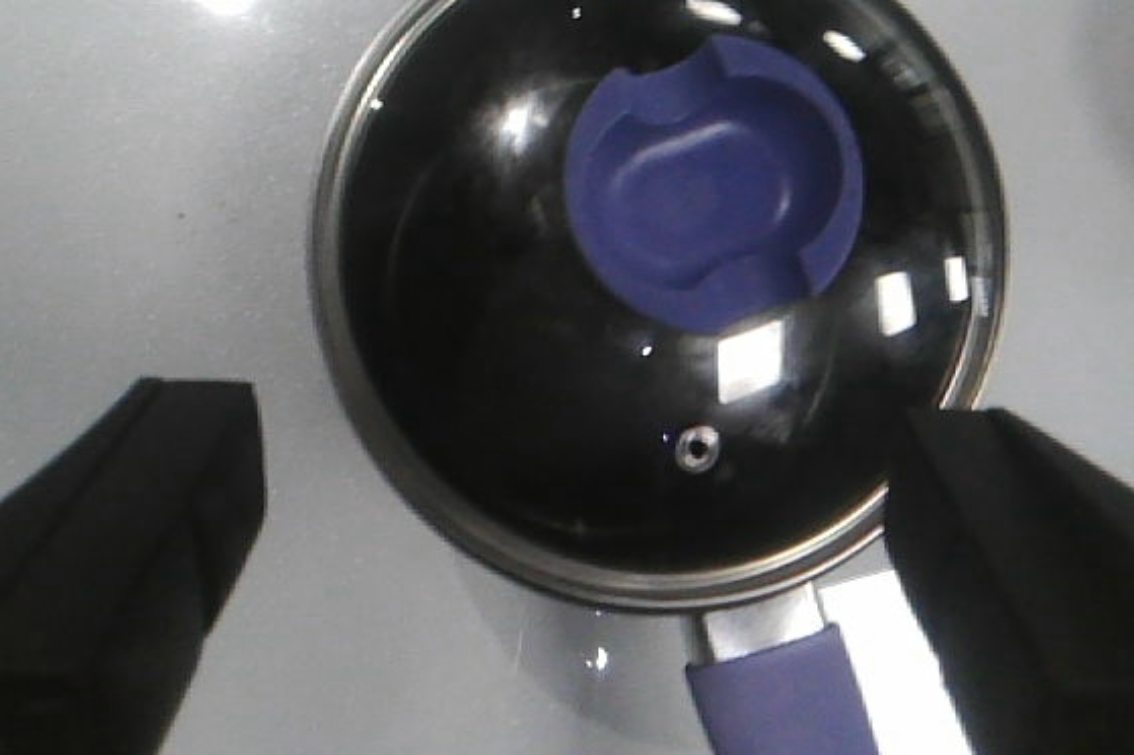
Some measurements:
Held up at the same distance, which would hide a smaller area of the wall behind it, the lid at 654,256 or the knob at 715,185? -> The knob
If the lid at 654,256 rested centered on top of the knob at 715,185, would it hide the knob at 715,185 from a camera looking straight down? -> Yes
